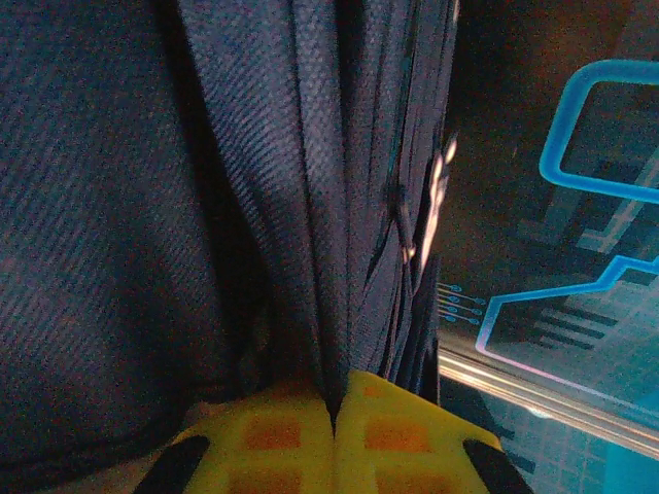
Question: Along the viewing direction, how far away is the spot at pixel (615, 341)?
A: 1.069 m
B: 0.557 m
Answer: B

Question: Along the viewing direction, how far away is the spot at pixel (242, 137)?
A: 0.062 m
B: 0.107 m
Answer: A

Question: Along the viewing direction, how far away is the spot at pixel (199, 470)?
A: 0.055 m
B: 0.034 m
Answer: A

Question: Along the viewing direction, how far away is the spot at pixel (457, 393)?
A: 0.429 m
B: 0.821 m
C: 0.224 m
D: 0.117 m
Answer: B

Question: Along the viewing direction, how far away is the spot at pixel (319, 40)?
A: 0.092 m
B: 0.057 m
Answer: B

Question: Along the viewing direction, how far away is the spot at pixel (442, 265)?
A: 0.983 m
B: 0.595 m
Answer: B

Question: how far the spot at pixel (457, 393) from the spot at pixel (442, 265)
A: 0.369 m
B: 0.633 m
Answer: A

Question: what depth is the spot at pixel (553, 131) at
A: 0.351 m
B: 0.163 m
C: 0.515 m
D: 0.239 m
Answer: A

